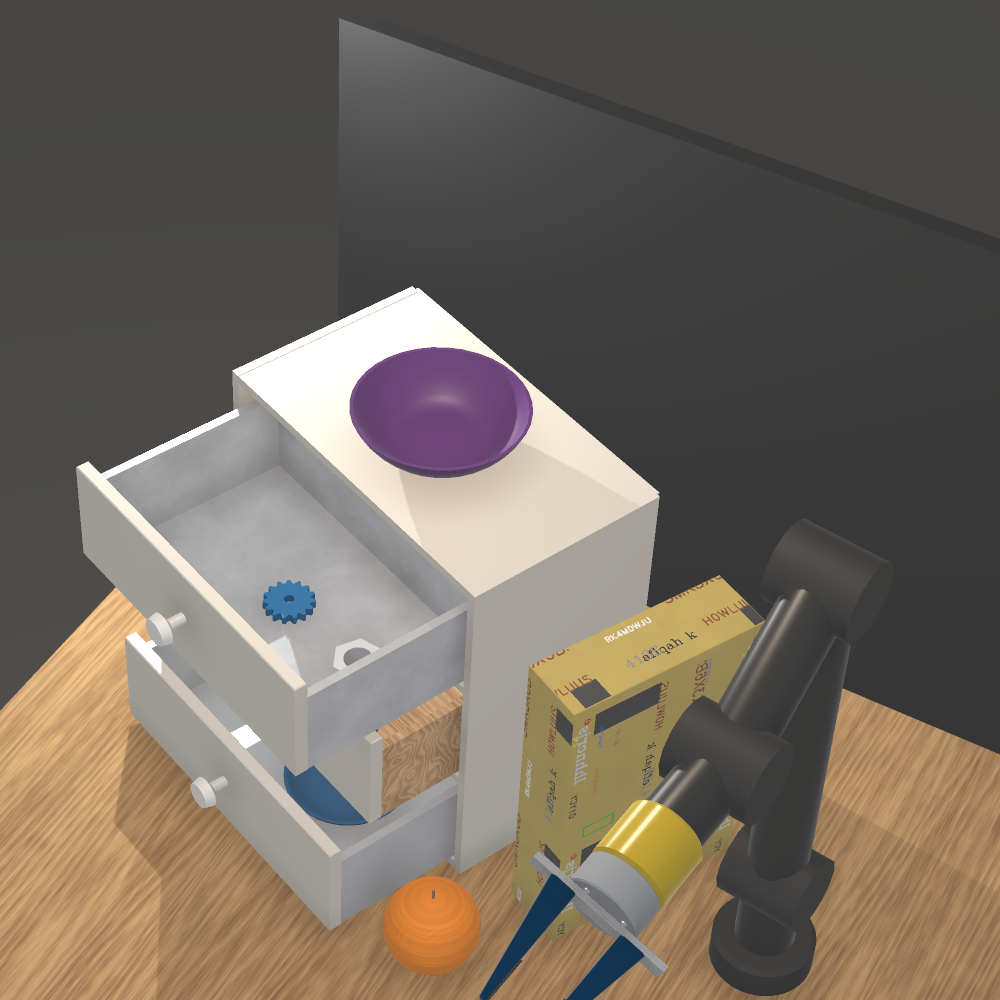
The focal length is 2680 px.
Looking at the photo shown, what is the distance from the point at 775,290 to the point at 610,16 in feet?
7.357

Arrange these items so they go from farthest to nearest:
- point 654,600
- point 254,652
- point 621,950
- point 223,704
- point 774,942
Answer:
1. point 654,600
2. point 223,704
3. point 774,942
4. point 254,652
5. point 621,950

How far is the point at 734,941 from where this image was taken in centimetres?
225.8

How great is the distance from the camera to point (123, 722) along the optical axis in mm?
2449

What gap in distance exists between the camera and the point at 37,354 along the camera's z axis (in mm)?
3952

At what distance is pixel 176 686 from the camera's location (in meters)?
2.335

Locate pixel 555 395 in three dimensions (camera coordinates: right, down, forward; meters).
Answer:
(0.057, -0.107, 2.742)

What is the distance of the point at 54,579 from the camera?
3623 mm

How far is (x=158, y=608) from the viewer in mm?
2188

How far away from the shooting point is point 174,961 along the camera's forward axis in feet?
7.416

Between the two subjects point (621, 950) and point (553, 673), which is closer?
point (621, 950)

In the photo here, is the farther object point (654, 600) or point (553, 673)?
point (654, 600)

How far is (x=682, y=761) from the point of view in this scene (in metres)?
1.905

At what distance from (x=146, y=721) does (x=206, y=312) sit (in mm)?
1693

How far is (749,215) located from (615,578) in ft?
1.420

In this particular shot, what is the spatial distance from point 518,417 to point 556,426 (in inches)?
1.81

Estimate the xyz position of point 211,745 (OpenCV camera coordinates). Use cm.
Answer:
(-24.9, 21.2, 231.6)

